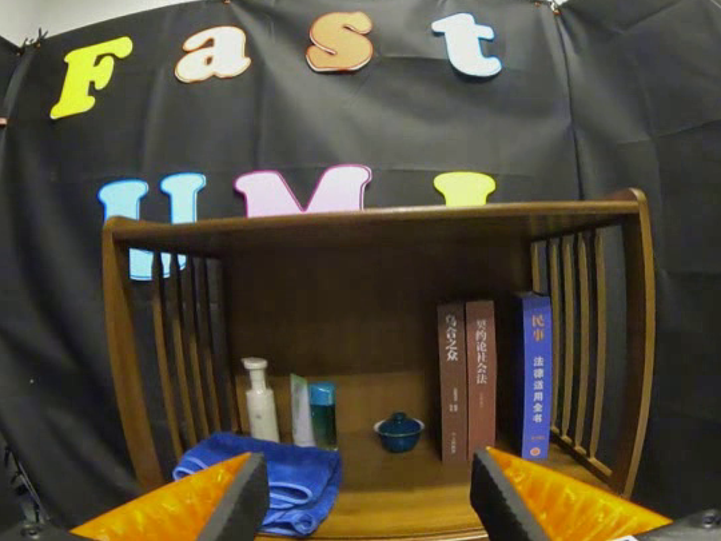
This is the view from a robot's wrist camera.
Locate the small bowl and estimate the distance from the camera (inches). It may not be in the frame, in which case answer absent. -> 398,432, 23.9 inches
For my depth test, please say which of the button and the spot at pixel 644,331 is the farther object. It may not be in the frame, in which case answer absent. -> absent
